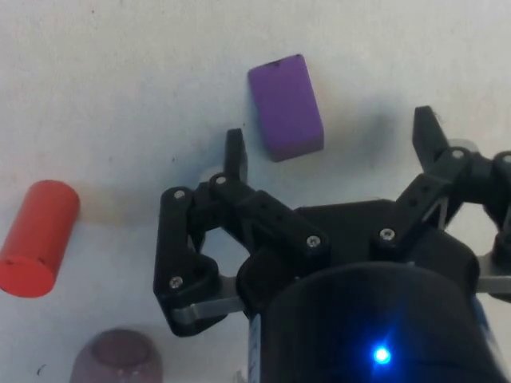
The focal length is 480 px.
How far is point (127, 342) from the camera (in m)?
0.366
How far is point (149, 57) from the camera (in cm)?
24.4
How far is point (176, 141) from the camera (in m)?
0.273
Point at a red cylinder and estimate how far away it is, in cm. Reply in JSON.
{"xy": [33, 251], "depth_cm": 23.8}
